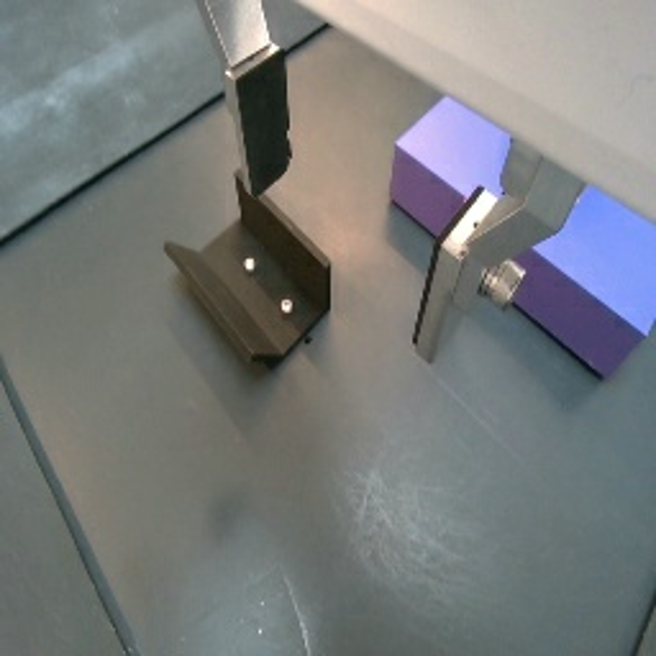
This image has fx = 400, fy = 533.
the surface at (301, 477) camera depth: 0.29 m.
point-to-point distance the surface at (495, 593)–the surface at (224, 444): 0.20 m.
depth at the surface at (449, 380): 0.33 m.
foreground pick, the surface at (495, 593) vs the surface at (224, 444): The surface at (495, 593).
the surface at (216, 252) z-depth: 0.38 m.
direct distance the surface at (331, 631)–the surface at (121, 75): 0.46 m.
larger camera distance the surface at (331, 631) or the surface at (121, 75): The surface at (121, 75).
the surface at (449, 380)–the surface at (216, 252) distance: 0.23 m.
